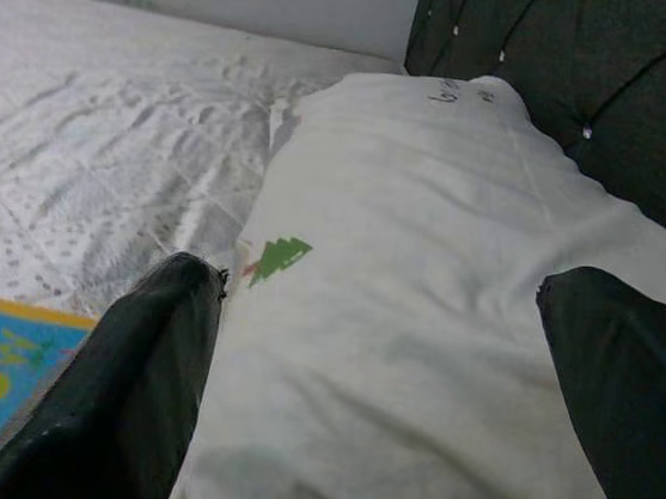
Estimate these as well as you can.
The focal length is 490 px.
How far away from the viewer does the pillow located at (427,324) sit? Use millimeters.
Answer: The depth is 239 mm.
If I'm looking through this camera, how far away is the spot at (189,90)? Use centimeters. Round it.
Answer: I'd say 88 cm.
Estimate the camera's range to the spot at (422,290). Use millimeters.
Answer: It's about 253 mm away.
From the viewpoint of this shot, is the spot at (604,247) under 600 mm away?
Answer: yes
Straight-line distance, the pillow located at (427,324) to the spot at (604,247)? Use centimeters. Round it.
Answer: approx 12 cm
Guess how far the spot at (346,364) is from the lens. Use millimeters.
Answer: About 239 mm.
